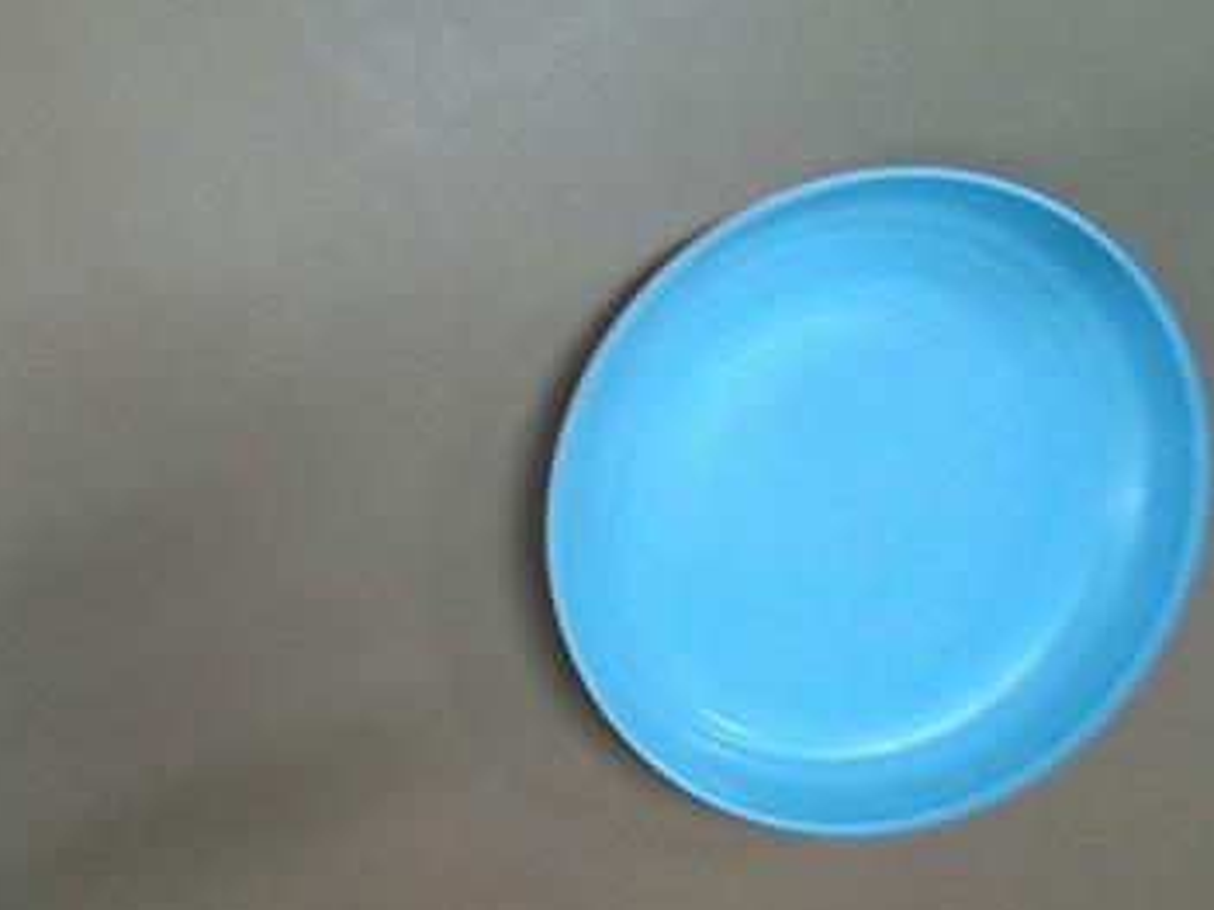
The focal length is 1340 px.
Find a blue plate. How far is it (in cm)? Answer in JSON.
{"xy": [887, 458], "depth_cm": 40.3}
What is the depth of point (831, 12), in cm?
37.2
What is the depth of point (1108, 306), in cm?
38.3
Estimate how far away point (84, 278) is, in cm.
37.5
